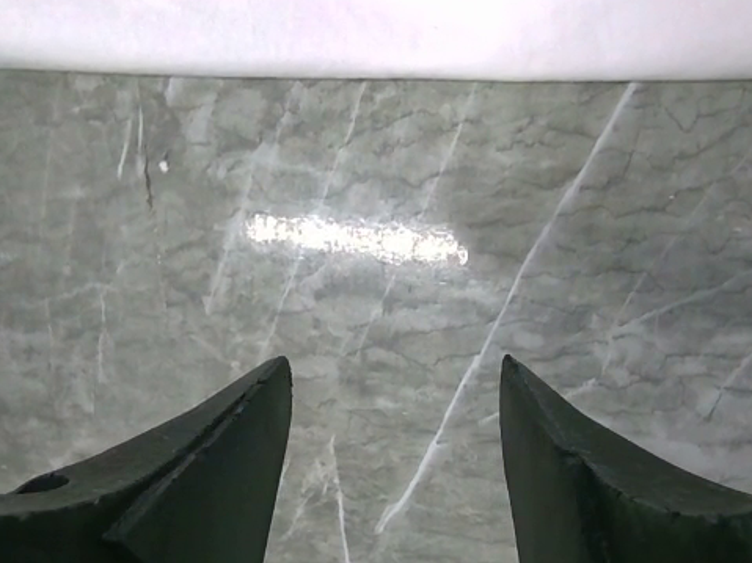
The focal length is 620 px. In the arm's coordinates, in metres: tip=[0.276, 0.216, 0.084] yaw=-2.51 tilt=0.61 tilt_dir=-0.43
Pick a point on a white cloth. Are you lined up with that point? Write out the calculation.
White cloth: at (561, 3)
Spot straight below the gripper: (469, 284)
Offset right in the picture ≈ 0.026 m
Offset up in the picture ≈ 0.088 m
Picture right, in the arm's axes = (cos(yaw), sin(yaw)) = (cos(-2.51), sin(-2.51)) = (-0.807, -0.590)
Picture up, in the arm's axes = (-sin(yaw), cos(yaw)) = (0.590, -0.807)
Move = offset right × picture right + offset up × picture up = 0.026 × (-0.807, -0.590) + 0.088 × (0.590, -0.807) = (0.031, -0.086) m
Target = tip + move = (0.276, 0.216) + (0.031, -0.086) = (0.307, 0.130) m
Distance to move = √(0.031² + (-0.086)²) = 0.091 m
Lined up (within 0.02 m)? 0.091 ≥ 0.02, so no
